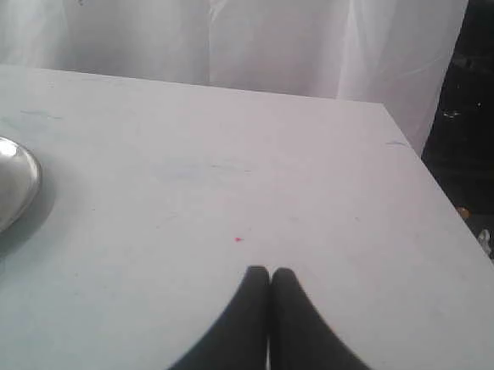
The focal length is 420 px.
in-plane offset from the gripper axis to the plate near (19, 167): 25.8 centimeters to the left, then 6.7 centimeters down
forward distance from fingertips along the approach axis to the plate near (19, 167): 32.1 centimeters
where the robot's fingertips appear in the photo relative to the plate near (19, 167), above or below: below
